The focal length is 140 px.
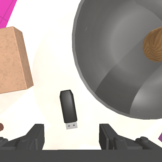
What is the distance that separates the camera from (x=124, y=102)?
15.8 centimetres

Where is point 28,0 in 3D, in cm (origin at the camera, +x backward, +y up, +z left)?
(-15.5, 9.0, 6.0)

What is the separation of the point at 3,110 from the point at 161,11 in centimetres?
22.0

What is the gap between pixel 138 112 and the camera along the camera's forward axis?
15.3 centimetres

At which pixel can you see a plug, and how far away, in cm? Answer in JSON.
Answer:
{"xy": [68, 109], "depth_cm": 16.5}

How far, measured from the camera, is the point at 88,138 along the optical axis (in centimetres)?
18.1

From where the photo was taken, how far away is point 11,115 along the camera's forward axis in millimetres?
170

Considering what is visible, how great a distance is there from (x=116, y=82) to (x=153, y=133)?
8.8cm

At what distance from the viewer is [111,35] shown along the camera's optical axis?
0.16 meters

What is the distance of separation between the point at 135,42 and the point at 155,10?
4.1 centimetres

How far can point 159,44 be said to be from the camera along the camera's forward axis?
13.6cm

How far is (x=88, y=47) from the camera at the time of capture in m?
0.15

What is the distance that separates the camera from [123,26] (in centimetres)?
16.2

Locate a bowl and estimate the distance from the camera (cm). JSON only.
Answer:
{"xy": [123, 57], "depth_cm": 16.7}

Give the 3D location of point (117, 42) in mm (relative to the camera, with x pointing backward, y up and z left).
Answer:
(-164, 44, -41)
